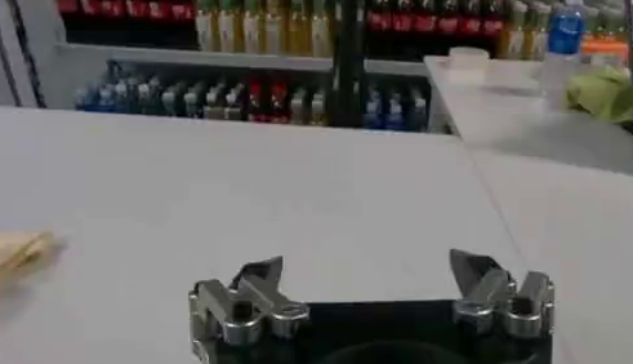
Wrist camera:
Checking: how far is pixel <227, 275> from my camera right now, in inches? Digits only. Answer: 14.7
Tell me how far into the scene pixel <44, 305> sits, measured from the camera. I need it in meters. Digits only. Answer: 0.345
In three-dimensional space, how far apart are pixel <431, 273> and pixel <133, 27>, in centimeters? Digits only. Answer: 138.0
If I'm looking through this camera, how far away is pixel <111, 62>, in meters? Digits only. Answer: 1.765
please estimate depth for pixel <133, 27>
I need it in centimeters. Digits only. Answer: 142.2
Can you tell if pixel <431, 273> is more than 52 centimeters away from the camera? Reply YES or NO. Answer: NO
